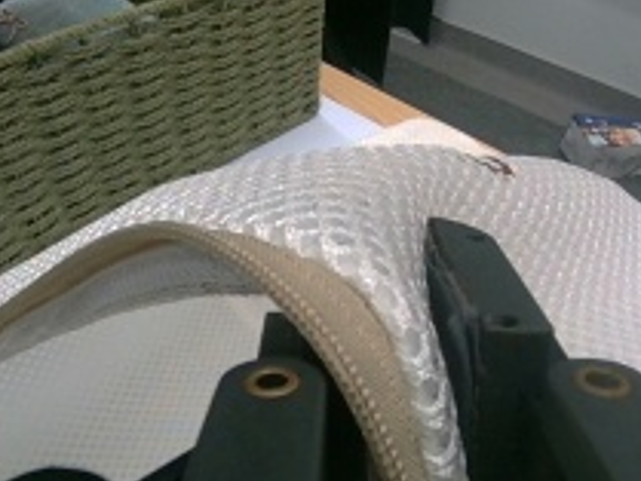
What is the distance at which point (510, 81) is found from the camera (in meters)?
1.73

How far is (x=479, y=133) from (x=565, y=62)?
309mm

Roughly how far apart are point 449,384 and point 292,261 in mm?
26

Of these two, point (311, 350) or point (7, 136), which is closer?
point (311, 350)

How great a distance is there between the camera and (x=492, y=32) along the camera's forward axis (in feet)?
5.71

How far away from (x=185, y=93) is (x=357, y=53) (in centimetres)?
106.1

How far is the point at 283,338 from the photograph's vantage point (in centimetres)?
8.6

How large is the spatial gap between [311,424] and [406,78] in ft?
5.69

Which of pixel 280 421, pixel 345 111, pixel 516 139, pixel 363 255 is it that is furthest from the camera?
pixel 516 139

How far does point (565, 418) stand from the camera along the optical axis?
0.217 ft

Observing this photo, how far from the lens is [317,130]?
1.524 ft

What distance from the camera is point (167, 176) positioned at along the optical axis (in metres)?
0.40

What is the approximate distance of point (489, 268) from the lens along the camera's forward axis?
3.58 inches

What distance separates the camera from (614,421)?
0.210ft

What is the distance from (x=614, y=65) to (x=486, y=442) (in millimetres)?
1685

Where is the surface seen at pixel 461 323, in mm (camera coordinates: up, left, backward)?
(-10, -17, -81)

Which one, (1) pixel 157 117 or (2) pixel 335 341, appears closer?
(2) pixel 335 341

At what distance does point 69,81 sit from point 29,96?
0.068 ft

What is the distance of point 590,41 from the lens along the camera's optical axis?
61.84 inches

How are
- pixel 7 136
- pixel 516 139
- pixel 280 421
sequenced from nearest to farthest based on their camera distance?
pixel 280 421 < pixel 7 136 < pixel 516 139

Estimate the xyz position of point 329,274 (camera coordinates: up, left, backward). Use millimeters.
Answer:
(-4, -1, -89)

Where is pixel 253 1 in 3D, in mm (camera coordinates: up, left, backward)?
(137, 38, -382)

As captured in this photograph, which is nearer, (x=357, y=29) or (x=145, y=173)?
(x=145, y=173)
